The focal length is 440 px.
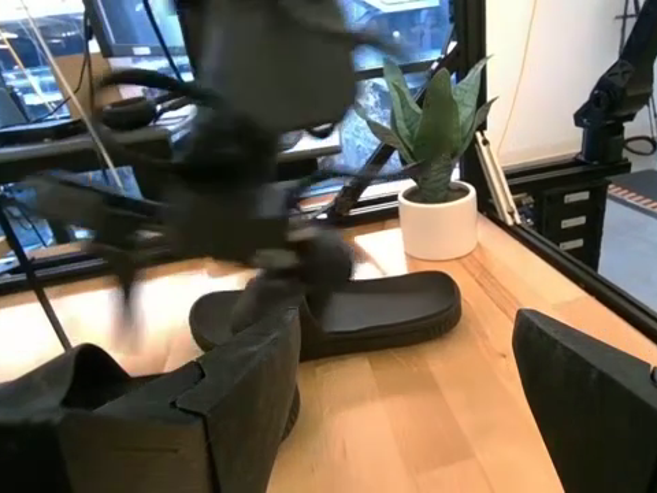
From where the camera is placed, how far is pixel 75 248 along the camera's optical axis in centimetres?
73.2

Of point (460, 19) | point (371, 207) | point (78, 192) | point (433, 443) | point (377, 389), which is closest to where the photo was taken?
point (78, 192)

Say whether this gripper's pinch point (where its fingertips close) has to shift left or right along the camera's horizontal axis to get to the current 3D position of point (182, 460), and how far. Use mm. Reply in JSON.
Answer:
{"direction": "left", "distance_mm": 38}

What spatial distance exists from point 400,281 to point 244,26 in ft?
1.03

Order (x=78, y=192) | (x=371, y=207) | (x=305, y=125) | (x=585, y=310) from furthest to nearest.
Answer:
(x=371, y=207) → (x=585, y=310) → (x=78, y=192) → (x=305, y=125)

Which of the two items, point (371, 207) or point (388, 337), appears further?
point (371, 207)

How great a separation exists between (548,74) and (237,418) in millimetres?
3366

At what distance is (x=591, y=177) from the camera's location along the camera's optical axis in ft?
2.25

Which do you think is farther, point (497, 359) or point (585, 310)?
point (585, 310)

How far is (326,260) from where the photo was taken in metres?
0.28

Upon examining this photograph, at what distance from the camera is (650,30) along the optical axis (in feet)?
1.88

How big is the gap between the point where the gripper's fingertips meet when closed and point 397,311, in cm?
30.1

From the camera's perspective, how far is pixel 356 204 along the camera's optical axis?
70.0 cm

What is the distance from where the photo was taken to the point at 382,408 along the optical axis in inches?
13.30

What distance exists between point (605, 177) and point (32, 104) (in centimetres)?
328.0

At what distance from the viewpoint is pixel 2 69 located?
2990mm

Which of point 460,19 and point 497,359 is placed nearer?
point 497,359

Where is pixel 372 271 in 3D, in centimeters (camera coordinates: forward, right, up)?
(54.1, 5.6, -3.1)

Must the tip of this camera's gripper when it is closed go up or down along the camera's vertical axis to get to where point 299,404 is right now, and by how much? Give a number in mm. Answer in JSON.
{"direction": "down", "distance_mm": 107}

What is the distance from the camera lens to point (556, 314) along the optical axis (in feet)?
1.33

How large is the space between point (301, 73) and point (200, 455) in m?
0.17

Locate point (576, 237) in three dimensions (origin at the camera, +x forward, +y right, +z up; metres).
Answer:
(0.722, 0.427, 0.015)

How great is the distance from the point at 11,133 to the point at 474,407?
108.0 cm

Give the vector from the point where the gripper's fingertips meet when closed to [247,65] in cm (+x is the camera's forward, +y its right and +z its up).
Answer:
(7.8, -5.3, 9.5)

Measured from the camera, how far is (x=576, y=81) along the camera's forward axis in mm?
2880

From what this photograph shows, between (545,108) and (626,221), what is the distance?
3.267ft

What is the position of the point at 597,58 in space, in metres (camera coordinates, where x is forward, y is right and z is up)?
(2.833, 1.822, 1.277)
